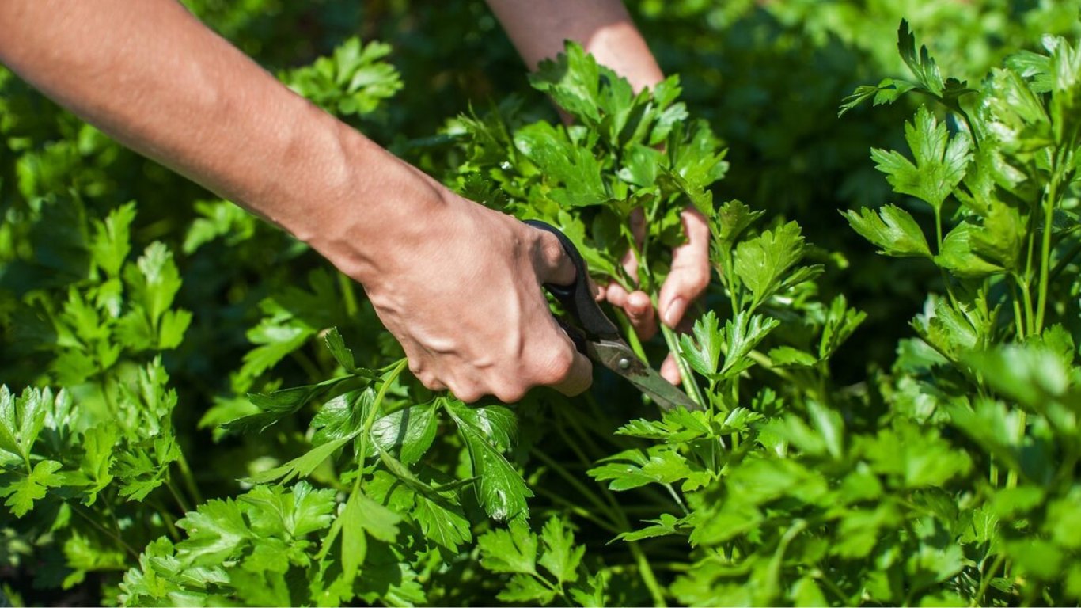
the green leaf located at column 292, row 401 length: 73 mm
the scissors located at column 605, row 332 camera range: 672 mm
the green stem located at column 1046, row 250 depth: 597 mm
